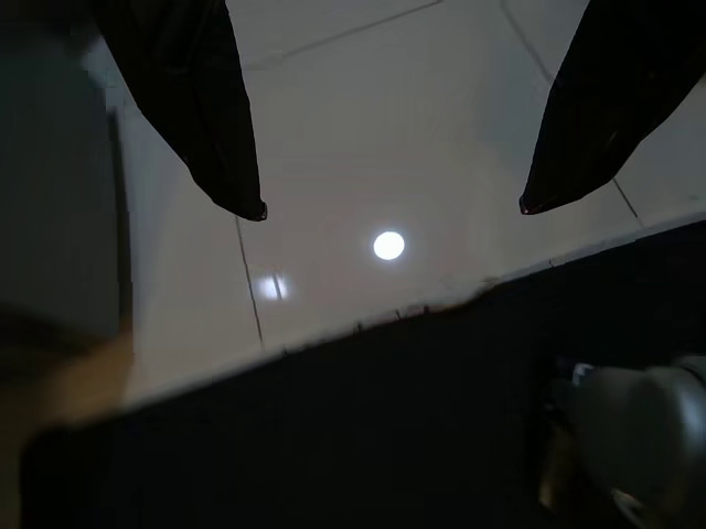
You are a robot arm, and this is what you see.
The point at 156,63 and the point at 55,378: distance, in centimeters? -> 96.1 centimeters
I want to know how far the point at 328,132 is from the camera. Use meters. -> 0.856 meters
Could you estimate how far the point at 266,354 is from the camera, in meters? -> 0.736 meters
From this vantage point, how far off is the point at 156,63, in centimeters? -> 6.6 centimeters
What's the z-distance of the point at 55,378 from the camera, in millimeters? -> 827 millimeters
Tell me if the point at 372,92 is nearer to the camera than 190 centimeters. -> yep
